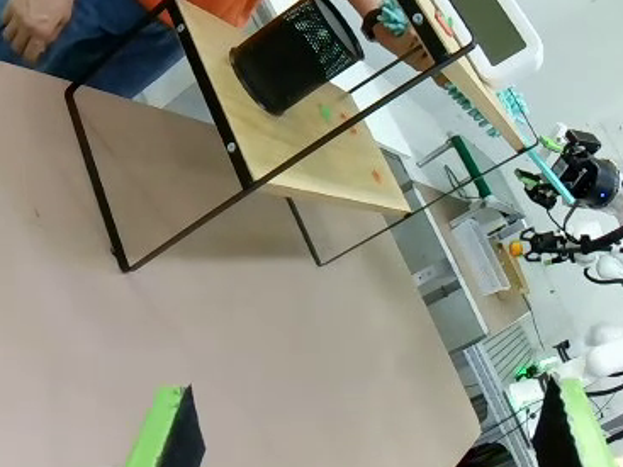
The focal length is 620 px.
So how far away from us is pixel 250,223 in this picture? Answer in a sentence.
Pixel 250,223 sits 0.793 m from the camera.
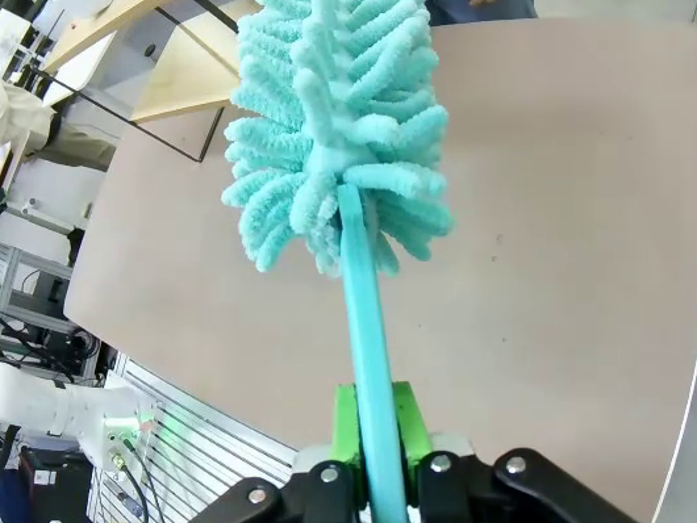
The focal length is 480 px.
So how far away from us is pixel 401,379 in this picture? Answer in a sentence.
Pixel 401,379 sits 0.490 m from the camera.
